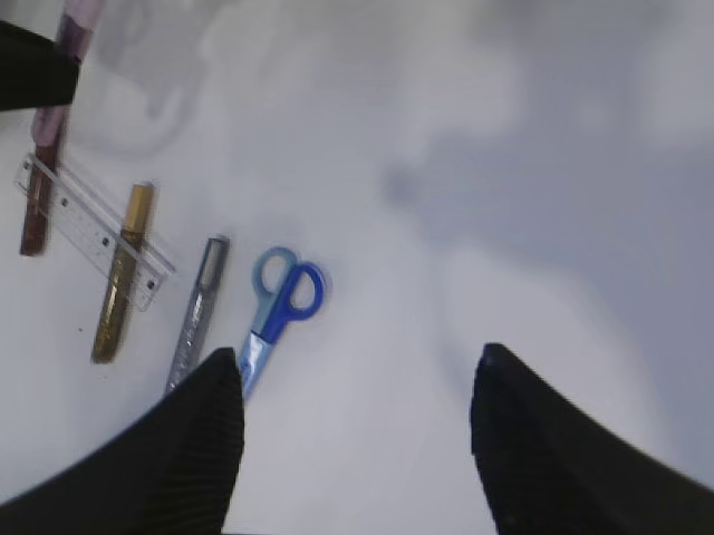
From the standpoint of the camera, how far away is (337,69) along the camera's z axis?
34.2cm

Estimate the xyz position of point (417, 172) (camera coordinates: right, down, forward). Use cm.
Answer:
(3.4, -4.3, 31.8)

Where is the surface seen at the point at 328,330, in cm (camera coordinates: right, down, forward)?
(-1.9, 5.2, 33.7)

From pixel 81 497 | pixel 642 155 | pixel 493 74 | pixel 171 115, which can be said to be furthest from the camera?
pixel 171 115

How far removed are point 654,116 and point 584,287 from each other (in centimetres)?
9.1

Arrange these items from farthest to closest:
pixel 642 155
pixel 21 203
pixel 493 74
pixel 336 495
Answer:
pixel 21 203
pixel 336 495
pixel 493 74
pixel 642 155

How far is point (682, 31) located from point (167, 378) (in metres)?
0.362

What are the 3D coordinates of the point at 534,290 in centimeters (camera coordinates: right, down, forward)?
(9.3, 2.3, 29.0)

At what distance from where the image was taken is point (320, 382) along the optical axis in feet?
1.106

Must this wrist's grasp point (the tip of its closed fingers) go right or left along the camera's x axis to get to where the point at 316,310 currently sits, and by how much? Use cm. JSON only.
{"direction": "left", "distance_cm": 2.5}

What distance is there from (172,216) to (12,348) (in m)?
0.188

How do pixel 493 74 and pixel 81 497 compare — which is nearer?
pixel 81 497

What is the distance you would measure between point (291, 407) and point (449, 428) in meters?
0.100

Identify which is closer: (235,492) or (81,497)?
(81,497)

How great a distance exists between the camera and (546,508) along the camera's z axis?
3.18 inches

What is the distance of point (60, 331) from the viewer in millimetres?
424

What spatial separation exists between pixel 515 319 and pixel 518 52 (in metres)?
0.144

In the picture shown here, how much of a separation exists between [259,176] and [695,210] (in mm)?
248

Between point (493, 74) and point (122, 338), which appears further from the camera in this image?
point (122, 338)

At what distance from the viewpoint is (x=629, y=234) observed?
0.898 ft

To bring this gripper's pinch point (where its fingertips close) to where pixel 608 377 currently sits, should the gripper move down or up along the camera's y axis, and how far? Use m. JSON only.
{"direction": "down", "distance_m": 0.040}

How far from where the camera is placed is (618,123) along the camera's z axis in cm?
27.8

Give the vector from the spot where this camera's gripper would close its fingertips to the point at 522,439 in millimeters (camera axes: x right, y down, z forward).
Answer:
(28, 6, -31)

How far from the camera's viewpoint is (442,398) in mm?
307

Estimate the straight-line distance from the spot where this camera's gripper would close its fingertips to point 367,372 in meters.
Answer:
0.210

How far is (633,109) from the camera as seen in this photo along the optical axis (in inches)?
10.85

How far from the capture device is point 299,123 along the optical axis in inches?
13.82
